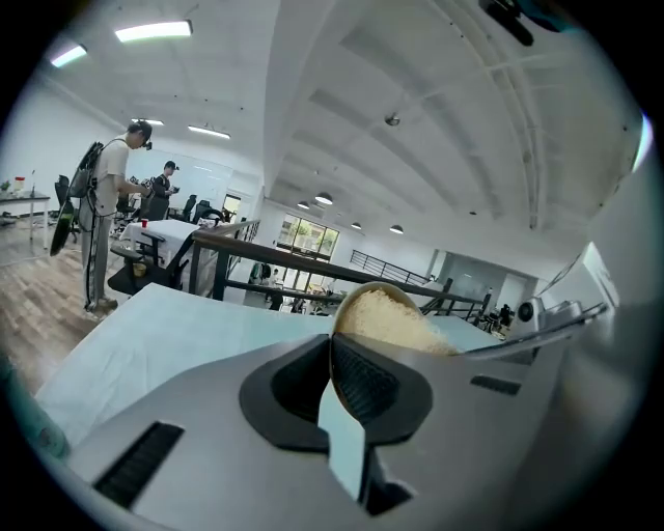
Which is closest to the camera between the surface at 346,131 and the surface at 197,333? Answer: The surface at 197,333, by the look of it.
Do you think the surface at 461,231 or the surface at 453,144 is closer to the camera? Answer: The nearer one is the surface at 453,144.
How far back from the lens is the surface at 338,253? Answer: About 7.11 m.
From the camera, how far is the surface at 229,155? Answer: 3.68 m, roughly.
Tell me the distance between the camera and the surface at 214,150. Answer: Approximately 3.45 m.
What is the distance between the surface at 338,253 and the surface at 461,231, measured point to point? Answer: Around 4.90 m.
